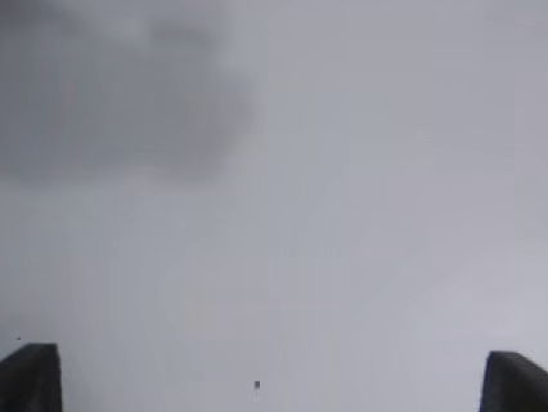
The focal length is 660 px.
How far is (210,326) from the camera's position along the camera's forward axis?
0.29m

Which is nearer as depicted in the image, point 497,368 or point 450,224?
point 497,368

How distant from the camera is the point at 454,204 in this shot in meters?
0.28

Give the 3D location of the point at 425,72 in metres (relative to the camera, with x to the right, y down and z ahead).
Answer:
(0.062, -0.055, 0.273)

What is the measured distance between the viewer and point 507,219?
0.28 meters

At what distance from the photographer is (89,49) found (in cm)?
27.5

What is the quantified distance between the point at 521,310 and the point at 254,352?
119 mm

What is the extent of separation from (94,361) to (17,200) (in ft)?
0.26

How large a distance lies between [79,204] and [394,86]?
0.14 metres

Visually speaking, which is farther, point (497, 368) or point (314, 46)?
point (314, 46)

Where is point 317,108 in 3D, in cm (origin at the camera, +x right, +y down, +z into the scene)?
(1.8, -4.1, 27.6)

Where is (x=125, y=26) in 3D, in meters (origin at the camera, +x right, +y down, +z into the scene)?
(-0.061, -0.073, 0.273)

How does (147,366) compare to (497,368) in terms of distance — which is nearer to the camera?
(497,368)

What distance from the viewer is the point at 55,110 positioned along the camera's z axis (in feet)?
0.92

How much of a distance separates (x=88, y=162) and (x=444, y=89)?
0.501 feet

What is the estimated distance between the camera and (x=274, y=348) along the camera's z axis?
0.30 meters

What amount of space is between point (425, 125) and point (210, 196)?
95mm

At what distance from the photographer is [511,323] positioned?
0.29 meters

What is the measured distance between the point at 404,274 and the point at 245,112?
9.8 cm

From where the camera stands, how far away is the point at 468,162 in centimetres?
27.9

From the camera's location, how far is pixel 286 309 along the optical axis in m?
0.29
